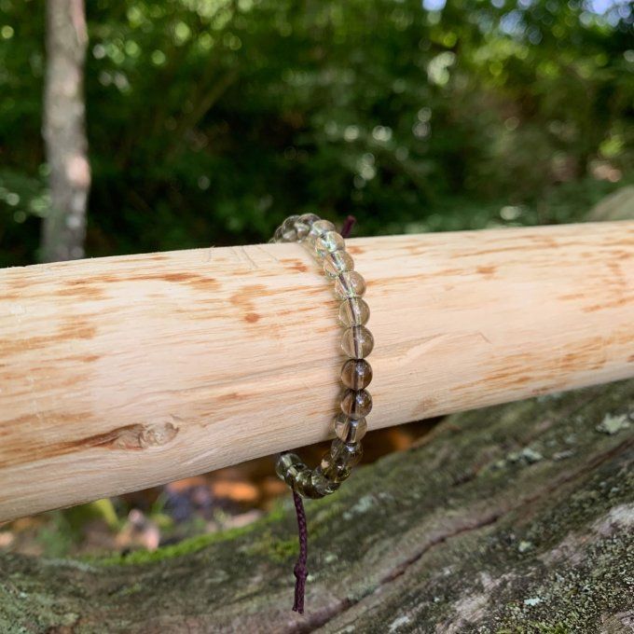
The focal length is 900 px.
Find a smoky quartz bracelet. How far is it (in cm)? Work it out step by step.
Position in the image: (351, 376)
Endpoints: (303, 611), (351, 216)
Apparent size = √((351 - 303)² + (611 - 216)²) = 398 px
True size ≈ 9.8 cm
Depth = focal length · true size / apparent size = 900 · 9.8 / 398 = 22.2 cm
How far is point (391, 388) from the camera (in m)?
0.226
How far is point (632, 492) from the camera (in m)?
0.258
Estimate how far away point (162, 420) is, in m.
0.200
